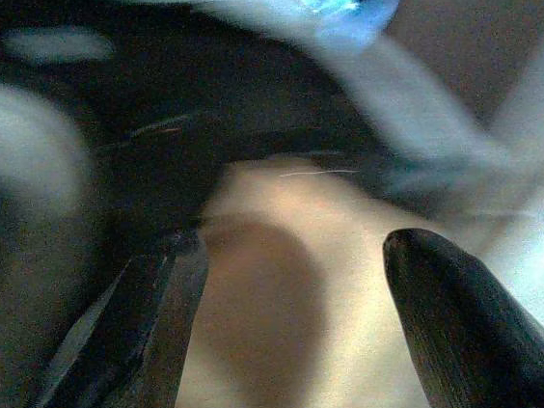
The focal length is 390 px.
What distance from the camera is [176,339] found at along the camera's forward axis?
0.251ft

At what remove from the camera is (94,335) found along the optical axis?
6.0 cm

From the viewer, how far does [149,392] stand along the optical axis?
0.211 ft

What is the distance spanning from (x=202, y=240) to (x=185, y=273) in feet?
0.055

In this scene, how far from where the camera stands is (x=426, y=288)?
8.2cm

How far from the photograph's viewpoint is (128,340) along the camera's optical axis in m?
0.060

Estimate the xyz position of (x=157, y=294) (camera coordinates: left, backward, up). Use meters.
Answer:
(0.020, -0.068, -0.016)

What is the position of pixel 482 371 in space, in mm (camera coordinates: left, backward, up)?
(-34, -63, -27)

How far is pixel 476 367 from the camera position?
0.064m

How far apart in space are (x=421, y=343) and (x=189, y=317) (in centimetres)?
5.1

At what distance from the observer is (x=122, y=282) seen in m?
0.070

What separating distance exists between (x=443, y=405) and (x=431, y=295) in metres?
0.020

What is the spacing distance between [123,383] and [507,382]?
5.7cm

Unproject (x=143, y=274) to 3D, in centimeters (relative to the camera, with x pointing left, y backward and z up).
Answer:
(2.4, -7.1, -1.3)

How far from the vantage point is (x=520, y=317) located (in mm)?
65

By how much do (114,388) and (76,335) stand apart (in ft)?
0.057

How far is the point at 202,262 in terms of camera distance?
0.096 meters
